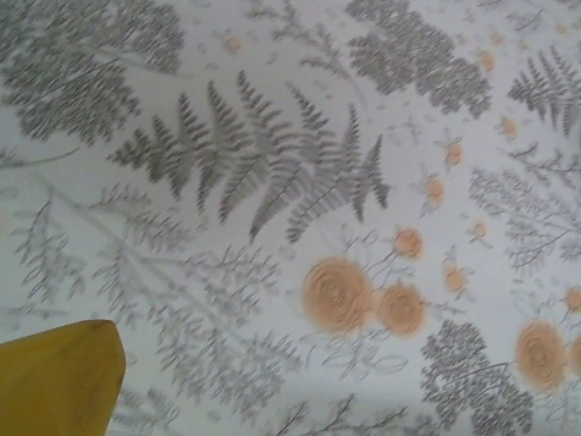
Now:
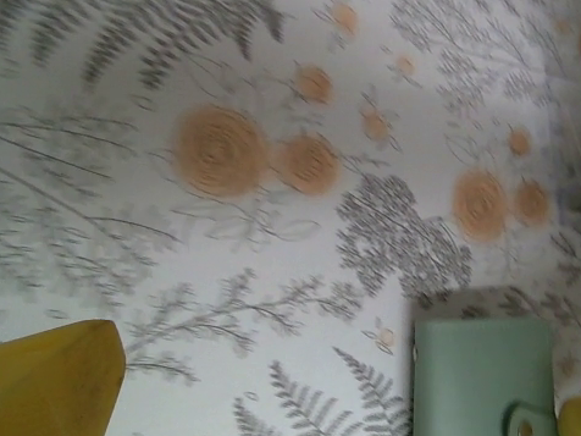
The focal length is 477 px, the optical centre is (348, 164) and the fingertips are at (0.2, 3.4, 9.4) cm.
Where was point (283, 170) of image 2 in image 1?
[382, 312]
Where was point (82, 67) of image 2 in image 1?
[249, 224]
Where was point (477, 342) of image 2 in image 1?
out of view
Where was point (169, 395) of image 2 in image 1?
out of view
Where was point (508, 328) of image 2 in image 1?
out of view
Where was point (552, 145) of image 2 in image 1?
out of view
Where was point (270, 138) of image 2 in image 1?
[374, 285]
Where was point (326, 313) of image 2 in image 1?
out of view
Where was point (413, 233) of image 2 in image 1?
[483, 376]
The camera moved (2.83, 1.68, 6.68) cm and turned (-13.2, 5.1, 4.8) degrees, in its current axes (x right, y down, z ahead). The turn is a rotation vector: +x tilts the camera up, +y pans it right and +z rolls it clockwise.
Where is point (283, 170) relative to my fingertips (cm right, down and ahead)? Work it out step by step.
Match in image 1: (382, 312)
Lens distortion: small
Without the rotation = (382, 312) rotated by (13.2, -5.1, -4.8) degrees = (346, 196)
Shift in x = 346 - 283 = 63 px
Pixels from centre = 346 - 348 = -2 px
Depth = (focal length × move right - pixels from centre × move ahead) / shift = (477 × 2.83 - (-2) × 6.68) / 63 = (1349.91 - (-13.36)) / 63 = 1363.27 / 63 = 21.6 cm
Right of the camera = (x - centre x) × depth / focal length = (283 - 348) × 21.6 / 477 = -2.9 cm
Down from the camera = (y - centre y) × depth / focal length = (170 - 164) × 21.6 / 477 = 0.3 cm
From the fingertips = (right, down, depth) - fingertips = (-2.9, 0.3, 21.6) - (0.2, 3.4, 9.4) = (-3.1, -3.1, 12.2) cm
Between the fingers? no
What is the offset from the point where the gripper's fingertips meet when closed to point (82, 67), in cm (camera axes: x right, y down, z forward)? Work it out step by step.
Match in image 1: (249, 224)
Lens distortion: small
Without the rotation = (249, 224) rotated by (13.2, -5.1, -4.8) degrees = (205, 124)
Shift in x = 205 - 82 = 123 px
Pixels from centre = 205 - 348 = -143 px
Depth = (focal length × move right - pixels from centre × move ahead) / shift = (477 × 2.83 - (-143) × 6.68) / 123 = (1349.91 - (-955.24)) / 123 = 2305.15 / 123 = 18.7 cm
Right of the camera = (x - centre x) × depth / focal length = (82 - 348) × 18.7 / 477 = -10.4 cm
Down from the camera = (y - centre y) × depth / focal length = (67 - 164) × 18.7 / 477 = -3.8 cm
From the fingertips = (right, down, depth) - fingertips = (-10.4, -3.8, 18.7) - (0.2, 3.4, 9.4) = (-10.6, -7.2, 9.3) cm
Between the fingers? no
